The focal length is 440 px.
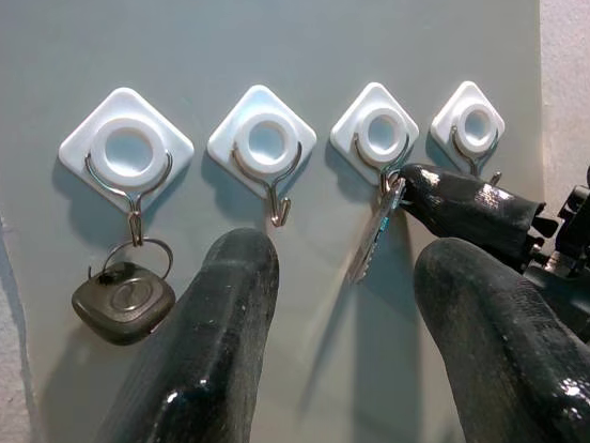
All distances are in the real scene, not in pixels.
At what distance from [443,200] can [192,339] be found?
0.502 ft

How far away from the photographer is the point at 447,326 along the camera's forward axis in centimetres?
8.6

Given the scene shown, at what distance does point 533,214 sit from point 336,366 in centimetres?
11.8

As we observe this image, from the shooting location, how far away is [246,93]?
0.194 metres

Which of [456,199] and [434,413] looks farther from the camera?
[434,413]

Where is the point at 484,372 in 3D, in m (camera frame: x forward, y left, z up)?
(0.069, -0.030, -0.024)

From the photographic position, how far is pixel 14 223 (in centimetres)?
16.7

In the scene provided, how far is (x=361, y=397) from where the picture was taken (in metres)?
0.227

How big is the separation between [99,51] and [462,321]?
0.537ft

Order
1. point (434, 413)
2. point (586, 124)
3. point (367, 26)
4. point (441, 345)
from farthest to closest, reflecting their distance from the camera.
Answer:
point (586, 124)
point (434, 413)
point (367, 26)
point (441, 345)

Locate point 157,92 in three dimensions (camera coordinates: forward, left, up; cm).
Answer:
(18.1, 5.6, 5.3)

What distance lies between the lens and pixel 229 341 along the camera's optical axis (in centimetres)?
6.2

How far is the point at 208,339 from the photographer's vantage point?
0.062 metres

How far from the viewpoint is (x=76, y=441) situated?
0.601 ft

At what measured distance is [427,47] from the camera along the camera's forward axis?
0.229 meters

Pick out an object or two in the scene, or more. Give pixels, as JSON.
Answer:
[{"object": "silver key", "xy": [368, 241]}]

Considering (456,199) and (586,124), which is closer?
(456,199)

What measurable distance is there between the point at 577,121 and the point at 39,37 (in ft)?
1.032
